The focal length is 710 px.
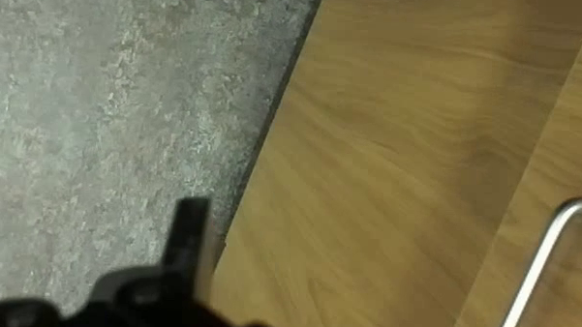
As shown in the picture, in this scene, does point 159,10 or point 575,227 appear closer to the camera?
point 575,227

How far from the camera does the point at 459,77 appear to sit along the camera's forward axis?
51.8 cm

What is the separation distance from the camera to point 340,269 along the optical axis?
60.3 cm

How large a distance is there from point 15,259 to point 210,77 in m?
0.375

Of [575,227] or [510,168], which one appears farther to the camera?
[510,168]

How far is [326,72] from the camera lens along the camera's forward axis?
789 mm

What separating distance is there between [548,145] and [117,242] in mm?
763

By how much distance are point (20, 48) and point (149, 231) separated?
311 millimetres

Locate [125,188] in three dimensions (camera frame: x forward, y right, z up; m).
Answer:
(0.999, -0.235, -0.035)

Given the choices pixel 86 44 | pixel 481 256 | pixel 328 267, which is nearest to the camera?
pixel 481 256

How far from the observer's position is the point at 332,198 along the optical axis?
2.194ft

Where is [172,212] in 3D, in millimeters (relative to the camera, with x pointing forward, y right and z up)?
(1024, -171, -70)

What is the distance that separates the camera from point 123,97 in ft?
3.165

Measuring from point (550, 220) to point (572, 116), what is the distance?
2.44 inches

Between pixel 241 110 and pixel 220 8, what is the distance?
0.484 feet

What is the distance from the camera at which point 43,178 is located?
0.970 m

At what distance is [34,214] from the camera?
98.1 cm

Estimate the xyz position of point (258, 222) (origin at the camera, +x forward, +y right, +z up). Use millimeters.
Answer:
(857, -40, -70)

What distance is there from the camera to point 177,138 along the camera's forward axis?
99.8 centimetres

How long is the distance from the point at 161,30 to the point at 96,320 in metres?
0.874

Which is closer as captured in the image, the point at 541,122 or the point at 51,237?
the point at 541,122

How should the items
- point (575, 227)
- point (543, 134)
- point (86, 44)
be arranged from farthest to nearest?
point (86, 44), point (543, 134), point (575, 227)

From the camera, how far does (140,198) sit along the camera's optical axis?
3.308 feet
